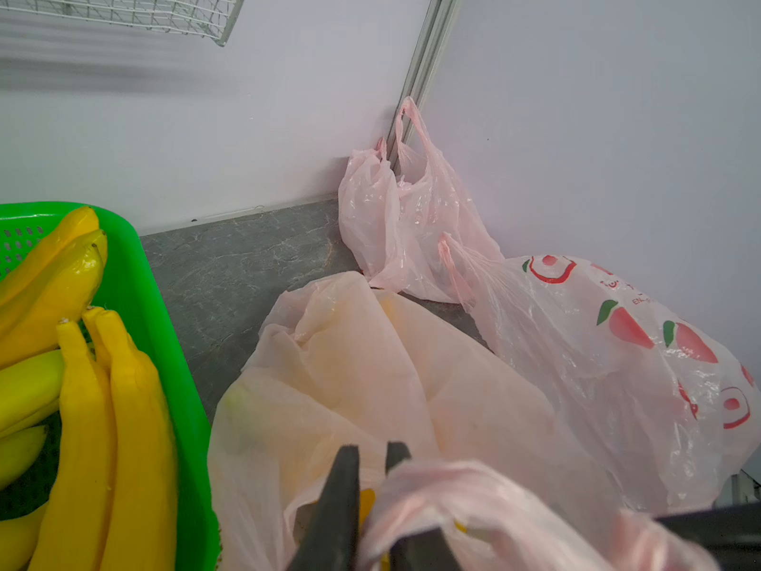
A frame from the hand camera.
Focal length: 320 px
Prompt: The yellow banana at pixel x=74, y=524 would end up on which side, right or left, if the picture were turned through 180°?
Response: right

Prompt: Which side, right or left, should the arm veer to deliberately nudge the yellow banana at pixel x=74, y=524?
Response: left

